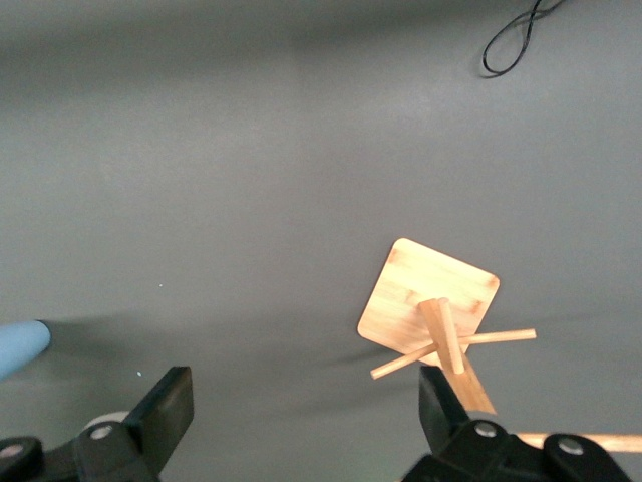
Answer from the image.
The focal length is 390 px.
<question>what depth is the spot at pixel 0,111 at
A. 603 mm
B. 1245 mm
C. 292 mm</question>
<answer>A. 603 mm</answer>
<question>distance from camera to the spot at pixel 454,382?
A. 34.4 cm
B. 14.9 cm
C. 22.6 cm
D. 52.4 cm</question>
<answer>A. 34.4 cm</answer>
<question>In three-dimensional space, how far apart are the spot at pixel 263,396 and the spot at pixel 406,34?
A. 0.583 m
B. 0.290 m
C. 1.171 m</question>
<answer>A. 0.583 m</answer>
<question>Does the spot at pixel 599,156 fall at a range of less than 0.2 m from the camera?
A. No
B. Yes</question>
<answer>A. No</answer>
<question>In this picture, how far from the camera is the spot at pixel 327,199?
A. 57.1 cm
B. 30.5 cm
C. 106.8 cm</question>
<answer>A. 57.1 cm</answer>
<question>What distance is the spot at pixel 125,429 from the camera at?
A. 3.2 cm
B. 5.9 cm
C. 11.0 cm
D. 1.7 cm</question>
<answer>C. 11.0 cm</answer>
